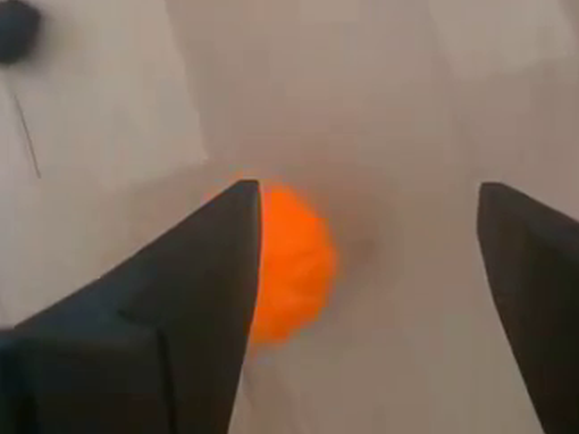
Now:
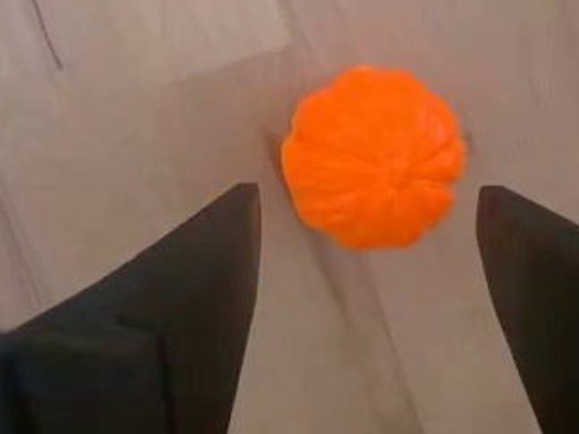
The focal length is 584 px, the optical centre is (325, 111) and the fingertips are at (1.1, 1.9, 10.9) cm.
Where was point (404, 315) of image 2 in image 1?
[307, 405]
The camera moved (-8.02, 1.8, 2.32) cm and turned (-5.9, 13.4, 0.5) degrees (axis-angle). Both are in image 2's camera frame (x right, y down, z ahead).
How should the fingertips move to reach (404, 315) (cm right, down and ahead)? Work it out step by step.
In image 1: (307, 405)
Lens distortion: small
Without the rotation = (307, 405) rotated by (5.9, -13.4, -0.5) degrees = (173, 342)
Disparity in x = 173 - 404 = -231 px
Pixels from centre = 173 - 325 = -152 px
Depth = (focal length * move right - pixels from centre * move ahead) / disparity = (584 * (-8.02) - (-152) * 2.32) / (-231) = (-4683.68 - (-352.64)) / (-231) = -4331.04 / (-231) = 18.7 cm
Right of the camera = (x - centre x) * depth / focal length = (404 - 325) * 18.7 / 584 = 2.5 cm
Down from the camera = (y - centre y) * depth / focal length = (315 - 111) * 18.7 / 584 = 6.5 cm
From the fingertips = (right, down, depth) - fingertips = (2.5, 6.5, 18.7) - (1.1, 1.9, 10.9) = (1.4, 4.6, 7.8) cm
Would closing now pinch that exact spot? no
